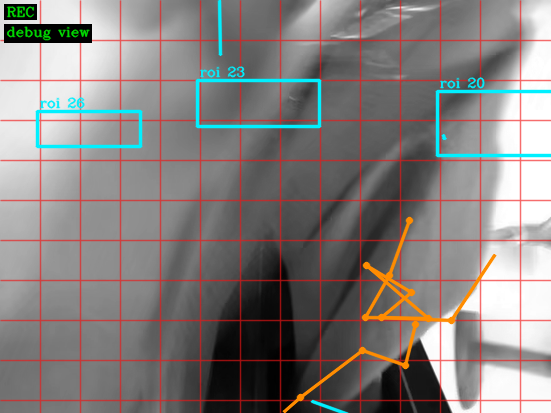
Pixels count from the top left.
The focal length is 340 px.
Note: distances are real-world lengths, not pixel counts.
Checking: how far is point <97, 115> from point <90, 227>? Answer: Approximately 3.3 centimetres.
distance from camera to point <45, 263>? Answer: Approximately 8.6 centimetres.
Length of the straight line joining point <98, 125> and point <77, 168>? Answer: Approximately 1.5 centimetres.
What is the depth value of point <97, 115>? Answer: Approximately 9.9 centimetres.
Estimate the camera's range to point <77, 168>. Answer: Approximately 9.3 centimetres.
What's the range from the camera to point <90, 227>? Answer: Approximately 9.4 centimetres.
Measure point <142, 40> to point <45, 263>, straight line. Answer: Approximately 7.3 centimetres.
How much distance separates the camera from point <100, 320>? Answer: Approximately 9.3 centimetres.
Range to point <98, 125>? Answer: Approximately 9.9 centimetres.
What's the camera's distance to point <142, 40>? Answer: Approximately 10.8 centimetres.
